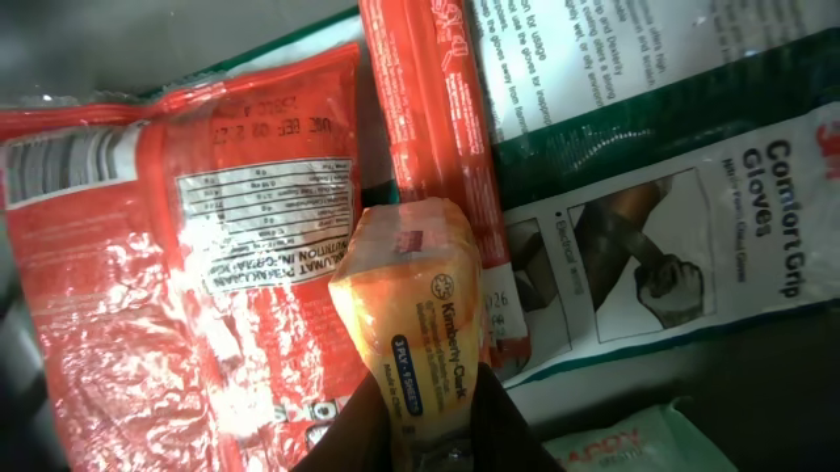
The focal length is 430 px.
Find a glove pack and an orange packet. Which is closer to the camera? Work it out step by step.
Glove pack: pixel (683, 224), depth ≈ 12.5 cm
Orange packet: pixel (410, 295), depth ≈ 6.8 cm
Compare the depths: 6.8 < 12.5
Closer to the camera: orange packet
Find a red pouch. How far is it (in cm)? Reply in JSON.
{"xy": [197, 236], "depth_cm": 10.5}
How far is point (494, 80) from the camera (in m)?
0.12
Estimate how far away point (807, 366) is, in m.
0.14
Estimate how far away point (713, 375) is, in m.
0.14
